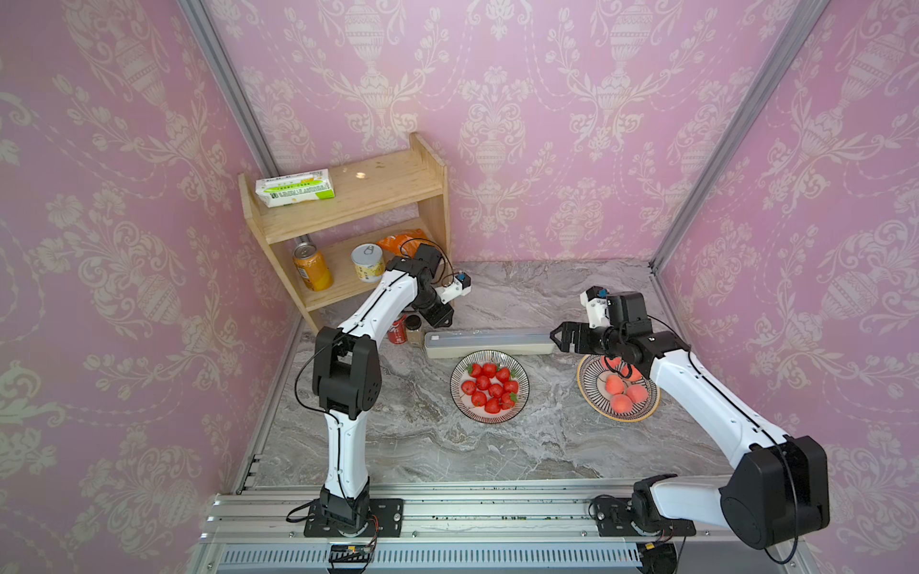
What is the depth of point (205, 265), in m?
0.758
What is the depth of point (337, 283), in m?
0.905
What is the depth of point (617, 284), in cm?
117.8
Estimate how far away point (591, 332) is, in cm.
75.0
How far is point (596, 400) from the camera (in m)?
0.911
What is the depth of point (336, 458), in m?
0.609
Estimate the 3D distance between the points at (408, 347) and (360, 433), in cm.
41.9
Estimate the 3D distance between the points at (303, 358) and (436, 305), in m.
0.458
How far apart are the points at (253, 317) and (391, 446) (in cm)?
48.6
